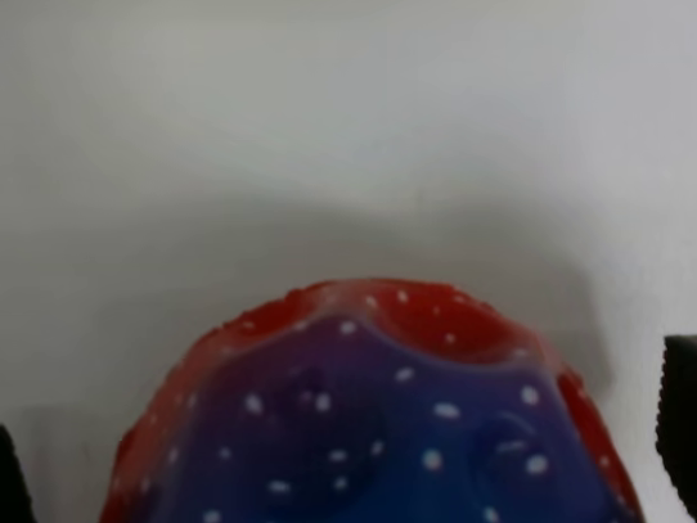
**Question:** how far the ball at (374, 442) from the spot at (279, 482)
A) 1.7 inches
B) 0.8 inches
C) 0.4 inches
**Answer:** C) 0.4 inches

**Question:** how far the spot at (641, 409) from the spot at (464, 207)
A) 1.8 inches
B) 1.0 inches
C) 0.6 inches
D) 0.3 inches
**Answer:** A) 1.8 inches

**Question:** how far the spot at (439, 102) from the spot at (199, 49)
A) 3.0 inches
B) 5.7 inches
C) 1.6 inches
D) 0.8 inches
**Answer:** C) 1.6 inches

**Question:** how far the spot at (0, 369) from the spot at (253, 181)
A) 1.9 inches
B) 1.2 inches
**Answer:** A) 1.9 inches

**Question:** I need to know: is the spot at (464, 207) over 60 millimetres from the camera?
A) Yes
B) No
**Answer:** A) Yes

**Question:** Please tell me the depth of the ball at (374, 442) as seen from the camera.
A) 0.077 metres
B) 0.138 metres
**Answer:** A) 0.077 metres

